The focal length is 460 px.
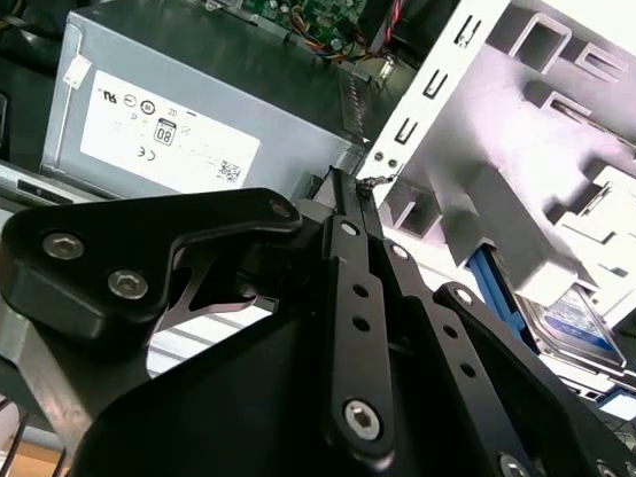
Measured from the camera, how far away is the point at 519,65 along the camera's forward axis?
13.18 inches

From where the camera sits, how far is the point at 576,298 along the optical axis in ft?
1.22

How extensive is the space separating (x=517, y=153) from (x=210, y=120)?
27.0cm

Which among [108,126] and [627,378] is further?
[627,378]

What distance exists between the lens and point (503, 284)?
0.34 m

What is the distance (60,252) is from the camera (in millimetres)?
73

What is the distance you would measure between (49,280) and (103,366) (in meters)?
0.02

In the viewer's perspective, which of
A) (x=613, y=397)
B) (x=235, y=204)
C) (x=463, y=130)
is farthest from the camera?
(x=463, y=130)

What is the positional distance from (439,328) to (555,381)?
1.15 inches

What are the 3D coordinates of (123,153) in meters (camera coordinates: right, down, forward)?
(-0.093, -0.041, 0.214)

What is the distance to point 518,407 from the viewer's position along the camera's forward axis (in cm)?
9.9

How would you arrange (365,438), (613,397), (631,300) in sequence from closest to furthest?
1. (365,438)
2. (613,397)
3. (631,300)

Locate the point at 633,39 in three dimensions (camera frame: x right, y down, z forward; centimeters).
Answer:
(22.8, -14.4, 32.6)

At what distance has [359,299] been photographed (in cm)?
9.1

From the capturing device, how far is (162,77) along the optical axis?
0.19 metres

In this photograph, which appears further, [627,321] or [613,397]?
[627,321]

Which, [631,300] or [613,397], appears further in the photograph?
[631,300]

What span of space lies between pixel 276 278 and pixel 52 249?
0.05 meters

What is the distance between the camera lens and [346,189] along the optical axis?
0.15 meters

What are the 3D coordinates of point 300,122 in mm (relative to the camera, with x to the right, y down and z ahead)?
(-8, -53, 205)

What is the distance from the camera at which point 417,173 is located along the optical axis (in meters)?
0.39

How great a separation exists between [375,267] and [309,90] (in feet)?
0.51

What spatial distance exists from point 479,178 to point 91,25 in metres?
0.30
